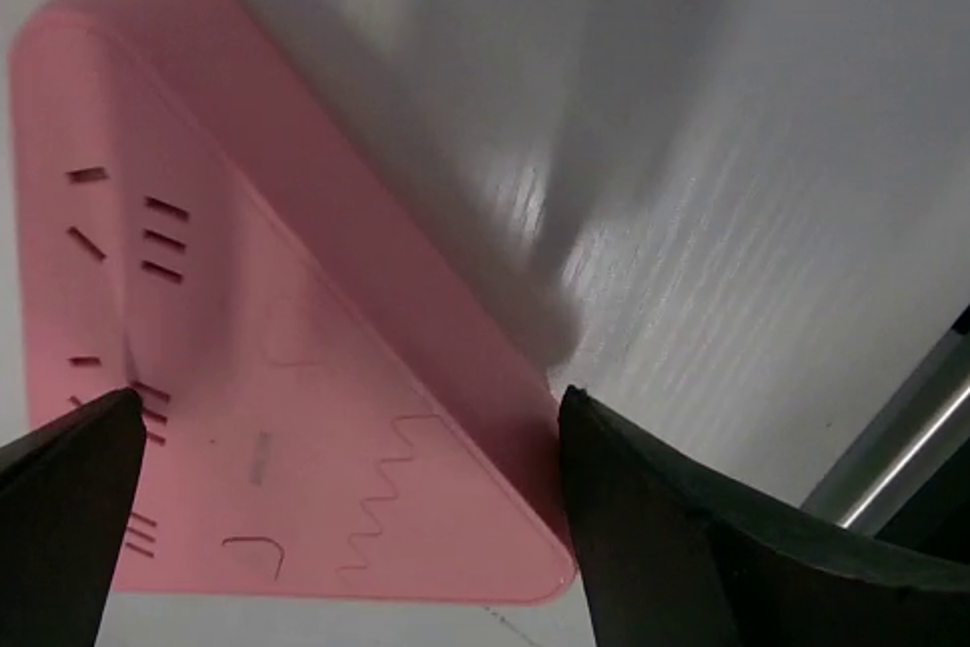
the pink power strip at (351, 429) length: 11.2cm
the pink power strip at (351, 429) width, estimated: 8.0cm
